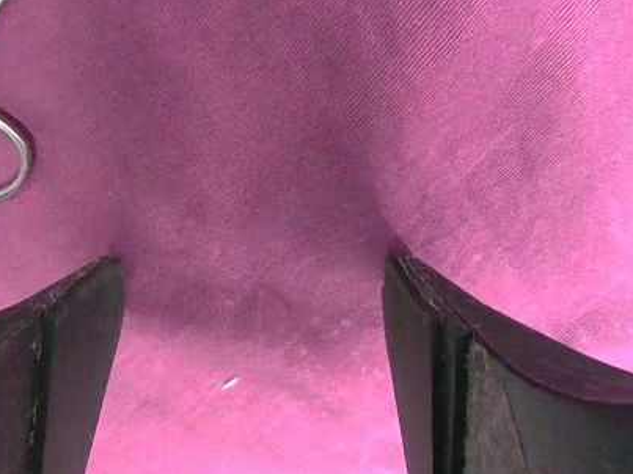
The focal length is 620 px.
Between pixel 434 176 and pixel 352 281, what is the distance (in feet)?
0.120

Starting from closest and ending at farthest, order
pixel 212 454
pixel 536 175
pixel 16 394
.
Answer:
pixel 16 394
pixel 536 175
pixel 212 454

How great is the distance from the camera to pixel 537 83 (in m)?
0.118

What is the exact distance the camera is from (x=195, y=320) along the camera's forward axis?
166mm

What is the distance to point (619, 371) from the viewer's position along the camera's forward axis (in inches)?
3.17

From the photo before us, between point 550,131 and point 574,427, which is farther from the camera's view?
point 550,131

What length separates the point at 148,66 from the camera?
0.381 ft

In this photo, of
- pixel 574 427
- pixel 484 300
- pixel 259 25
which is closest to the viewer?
pixel 574 427

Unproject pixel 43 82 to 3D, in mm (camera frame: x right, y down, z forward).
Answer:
(-54, -31, 118)

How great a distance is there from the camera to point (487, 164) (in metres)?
0.130

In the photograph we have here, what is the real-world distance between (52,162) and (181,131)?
0.031 meters

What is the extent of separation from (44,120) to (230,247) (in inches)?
1.99

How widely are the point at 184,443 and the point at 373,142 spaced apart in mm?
132

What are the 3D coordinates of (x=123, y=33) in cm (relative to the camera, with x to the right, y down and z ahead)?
(-3.6, -3.8, 11.1)

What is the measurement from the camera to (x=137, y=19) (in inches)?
4.31

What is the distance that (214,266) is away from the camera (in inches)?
5.99

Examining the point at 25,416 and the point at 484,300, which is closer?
the point at 25,416

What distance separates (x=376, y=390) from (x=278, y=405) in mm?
30

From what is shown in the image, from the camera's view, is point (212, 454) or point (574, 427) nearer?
point (574, 427)

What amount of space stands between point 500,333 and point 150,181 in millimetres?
80

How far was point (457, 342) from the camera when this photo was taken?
0.094 meters

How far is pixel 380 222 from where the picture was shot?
142 mm

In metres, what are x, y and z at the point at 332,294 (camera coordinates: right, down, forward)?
(0.004, 0.014, 0.158)
